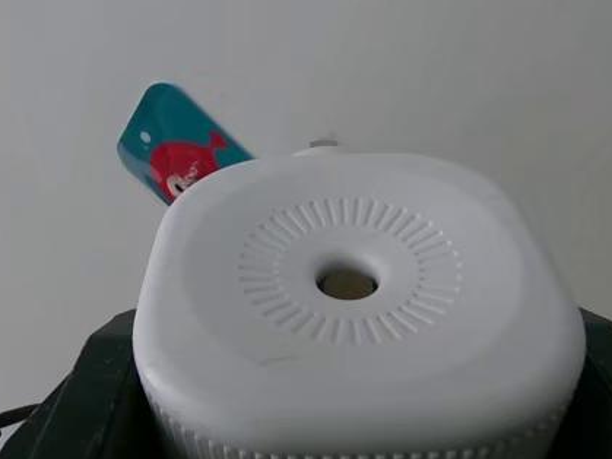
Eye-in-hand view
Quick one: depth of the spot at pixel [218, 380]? 0.061 meters
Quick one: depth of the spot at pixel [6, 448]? 0.060 meters
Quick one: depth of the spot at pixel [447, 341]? 0.066 meters
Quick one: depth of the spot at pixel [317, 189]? 0.087 meters
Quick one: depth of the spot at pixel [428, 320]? 0.068 meters
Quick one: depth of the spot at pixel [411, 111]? 0.306 meters
